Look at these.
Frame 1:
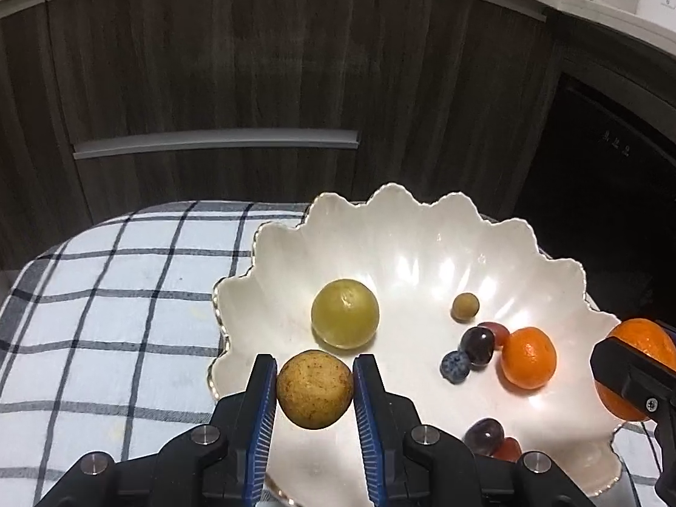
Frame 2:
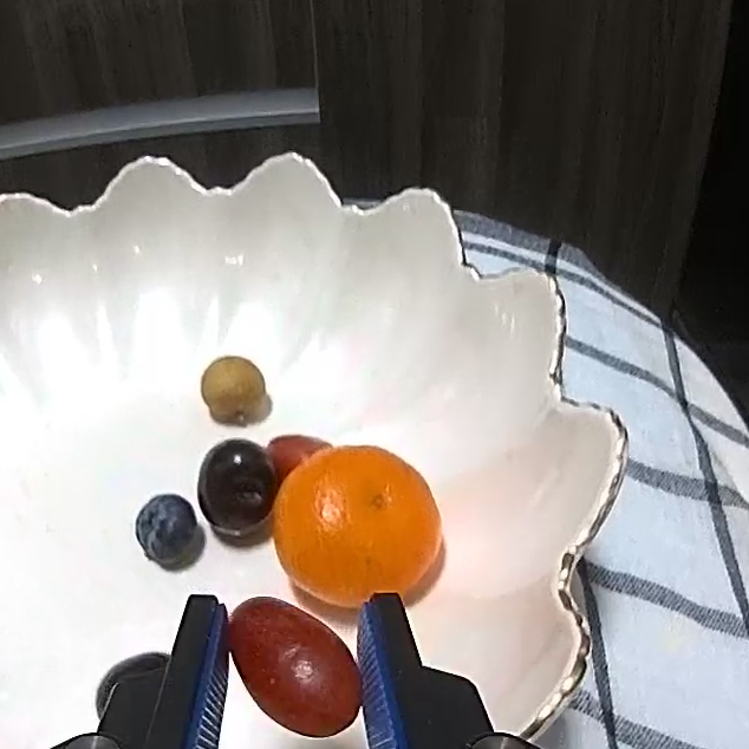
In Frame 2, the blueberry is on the left.
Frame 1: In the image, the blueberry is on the right.
